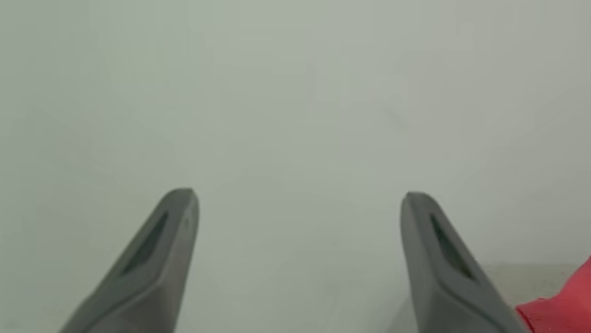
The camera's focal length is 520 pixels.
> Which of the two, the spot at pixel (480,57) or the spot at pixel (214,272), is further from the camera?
spot at pixel (214,272)
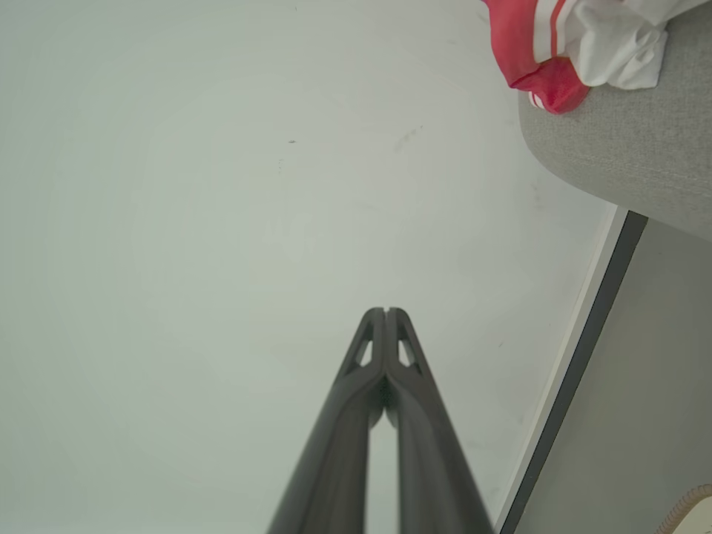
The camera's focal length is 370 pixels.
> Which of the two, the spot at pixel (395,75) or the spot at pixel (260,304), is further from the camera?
spot at pixel (260,304)
